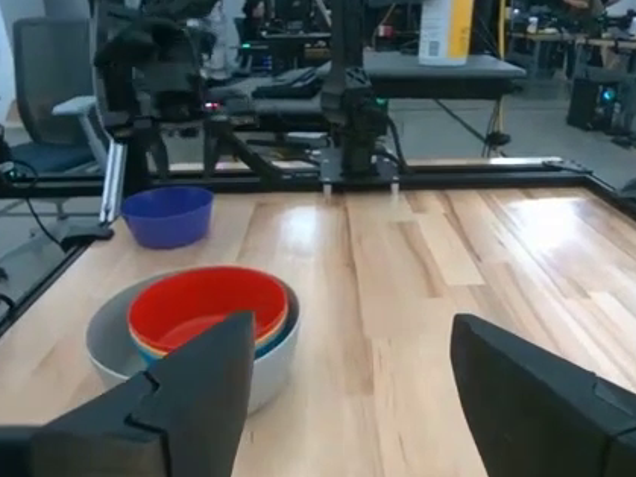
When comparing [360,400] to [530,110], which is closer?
[360,400]

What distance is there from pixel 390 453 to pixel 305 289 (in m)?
0.222

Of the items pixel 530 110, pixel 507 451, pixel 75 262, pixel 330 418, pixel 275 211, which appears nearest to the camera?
pixel 507 451

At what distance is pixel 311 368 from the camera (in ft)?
1.315

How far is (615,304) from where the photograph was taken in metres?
0.478

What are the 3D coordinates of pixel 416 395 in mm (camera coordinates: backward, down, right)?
(-371, 119, 75)

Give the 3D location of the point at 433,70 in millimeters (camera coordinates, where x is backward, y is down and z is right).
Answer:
(-1105, -374, 257)

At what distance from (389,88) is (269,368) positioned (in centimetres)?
88.9

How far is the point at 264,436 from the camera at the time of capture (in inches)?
13.24

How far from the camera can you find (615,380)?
0.381m

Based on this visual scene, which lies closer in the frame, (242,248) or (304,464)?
(304,464)

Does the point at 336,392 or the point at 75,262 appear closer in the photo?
the point at 336,392

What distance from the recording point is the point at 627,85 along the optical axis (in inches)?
163.42

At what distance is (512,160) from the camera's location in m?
0.891

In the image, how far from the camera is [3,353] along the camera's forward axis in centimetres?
42.7

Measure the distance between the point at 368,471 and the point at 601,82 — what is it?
4872mm

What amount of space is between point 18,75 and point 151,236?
7.384 feet

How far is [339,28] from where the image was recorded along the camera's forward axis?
701mm

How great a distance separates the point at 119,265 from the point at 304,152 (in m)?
0.488

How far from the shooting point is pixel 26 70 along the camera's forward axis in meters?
2.329

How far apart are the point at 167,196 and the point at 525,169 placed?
1.931 ft

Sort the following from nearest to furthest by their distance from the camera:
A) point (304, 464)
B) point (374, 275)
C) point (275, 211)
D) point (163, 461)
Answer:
point (163, 461), point (304, 464), point (374, 275), point (275, 211)

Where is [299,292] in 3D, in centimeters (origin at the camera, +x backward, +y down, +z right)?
(-51.3, 5.6, -1.9)
